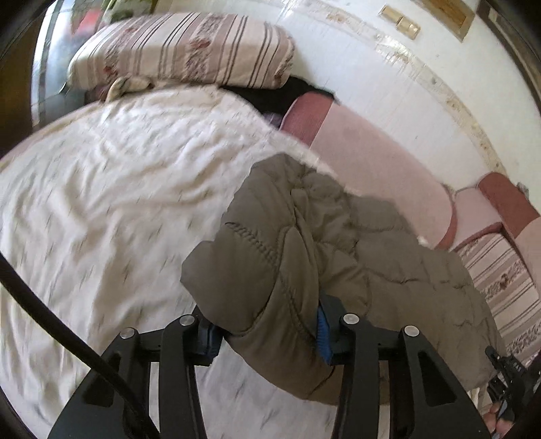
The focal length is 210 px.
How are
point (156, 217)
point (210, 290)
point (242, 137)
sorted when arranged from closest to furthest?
point (210, 290)
point (156, 217)
point (242, 137)

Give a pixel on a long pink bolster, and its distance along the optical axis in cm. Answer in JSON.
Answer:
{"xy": [375, 172], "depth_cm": 54.2}

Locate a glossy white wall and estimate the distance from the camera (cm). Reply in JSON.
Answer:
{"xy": [389, 78], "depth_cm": 55.4}

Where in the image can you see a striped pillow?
[189,51]

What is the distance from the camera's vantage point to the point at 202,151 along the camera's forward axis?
38.6 cm

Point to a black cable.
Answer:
(68, 338)

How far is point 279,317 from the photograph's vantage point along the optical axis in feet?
0.27

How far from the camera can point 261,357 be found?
0.259 ft

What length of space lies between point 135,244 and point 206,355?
211 millimetres

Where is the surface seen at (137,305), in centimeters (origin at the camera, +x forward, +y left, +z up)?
(17.0, 13.5, -8.2)

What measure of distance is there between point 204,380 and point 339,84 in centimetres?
91.8

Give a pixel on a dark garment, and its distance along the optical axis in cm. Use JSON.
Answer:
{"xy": [281, 96], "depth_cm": 56.7}

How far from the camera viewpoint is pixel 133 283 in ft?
0.61

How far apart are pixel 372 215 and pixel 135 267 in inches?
10.91

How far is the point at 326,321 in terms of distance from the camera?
0.247 feet

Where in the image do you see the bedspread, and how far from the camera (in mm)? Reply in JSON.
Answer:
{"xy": [112, 203], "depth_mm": 227}

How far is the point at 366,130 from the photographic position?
53.6 centimetres

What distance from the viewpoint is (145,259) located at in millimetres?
212

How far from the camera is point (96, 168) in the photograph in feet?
0.82

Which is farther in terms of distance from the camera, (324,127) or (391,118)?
(391,118)

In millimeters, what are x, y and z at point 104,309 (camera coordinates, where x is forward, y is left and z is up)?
(143, 161, -82)

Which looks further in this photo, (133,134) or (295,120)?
(295,120)

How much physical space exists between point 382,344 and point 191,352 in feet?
0.23
